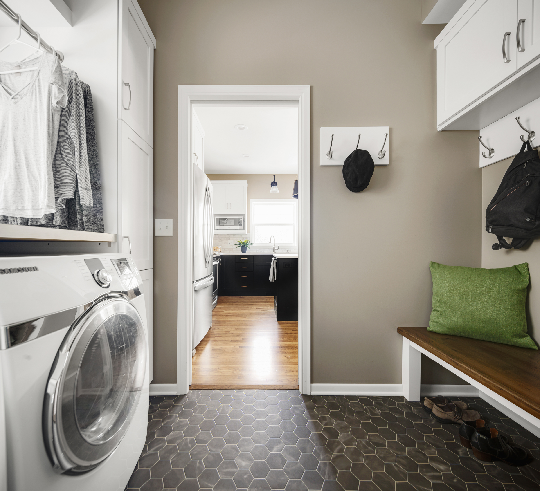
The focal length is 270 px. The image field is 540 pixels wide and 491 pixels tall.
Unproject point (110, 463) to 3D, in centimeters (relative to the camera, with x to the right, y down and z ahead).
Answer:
(-52, 72, 90)

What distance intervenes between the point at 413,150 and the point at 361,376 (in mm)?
1568

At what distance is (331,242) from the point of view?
72.3 inches

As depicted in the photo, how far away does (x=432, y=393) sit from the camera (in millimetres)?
1828

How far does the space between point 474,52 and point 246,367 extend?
2532 mm

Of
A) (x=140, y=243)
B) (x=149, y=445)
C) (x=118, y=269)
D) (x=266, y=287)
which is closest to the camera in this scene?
(x=118, y=269)

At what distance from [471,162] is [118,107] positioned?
85.1 inches

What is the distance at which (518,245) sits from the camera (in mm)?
1519

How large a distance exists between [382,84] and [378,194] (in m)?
0.73

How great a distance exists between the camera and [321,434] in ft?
4.73

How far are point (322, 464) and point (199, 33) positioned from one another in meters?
2.60

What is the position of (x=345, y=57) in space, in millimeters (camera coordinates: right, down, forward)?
(506, -1263, 1823)

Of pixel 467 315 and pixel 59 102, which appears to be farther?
pixel 467 315

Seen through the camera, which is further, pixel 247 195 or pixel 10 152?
pixel 247 195

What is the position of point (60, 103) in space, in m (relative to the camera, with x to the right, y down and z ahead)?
(-0.90, -0.61, 1.16)

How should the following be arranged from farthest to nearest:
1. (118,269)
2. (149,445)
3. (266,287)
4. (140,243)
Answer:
(266,287)
(140,243)
(149,445)
(118,269)

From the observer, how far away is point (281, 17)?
6.00ft

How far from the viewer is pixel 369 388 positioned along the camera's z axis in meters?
1.83

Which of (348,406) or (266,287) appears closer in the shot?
(348,406)

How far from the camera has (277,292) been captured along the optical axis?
3.65 meters

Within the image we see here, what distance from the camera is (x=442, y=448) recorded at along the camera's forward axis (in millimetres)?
1331

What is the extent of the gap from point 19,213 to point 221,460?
1403mm

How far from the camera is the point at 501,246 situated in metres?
1.61
